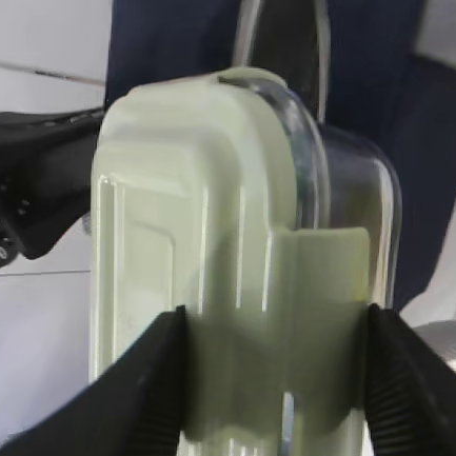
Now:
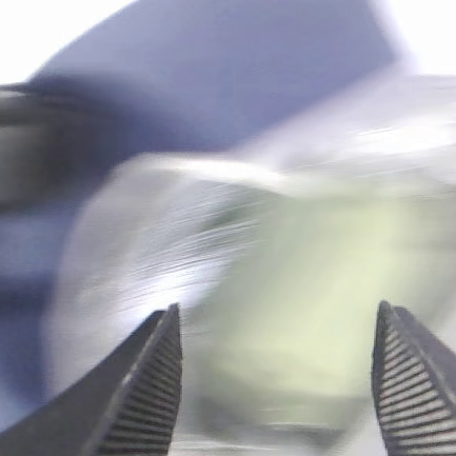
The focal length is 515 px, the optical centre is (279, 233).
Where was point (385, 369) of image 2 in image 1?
on the gripper
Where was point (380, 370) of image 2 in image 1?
on the gripper
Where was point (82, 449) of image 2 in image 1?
on the gripper
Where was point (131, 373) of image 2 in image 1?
on the gripper
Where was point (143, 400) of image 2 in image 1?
on the gripper
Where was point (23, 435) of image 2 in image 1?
on the gripper
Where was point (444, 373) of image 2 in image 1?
on the gripper
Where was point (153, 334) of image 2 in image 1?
on the gripper
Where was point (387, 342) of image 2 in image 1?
on the gripper
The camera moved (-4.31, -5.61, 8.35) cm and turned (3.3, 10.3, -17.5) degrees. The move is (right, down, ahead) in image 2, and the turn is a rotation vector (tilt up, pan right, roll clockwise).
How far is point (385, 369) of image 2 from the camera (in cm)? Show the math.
Match in image 1: it moves with the camera, so can't triangulate
Depth by eye: about 10.9 cm
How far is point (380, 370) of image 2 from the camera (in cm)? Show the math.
Match in image 1: it moves with the camera, so can't triangulate
Depth by eye: about 11.3 cm
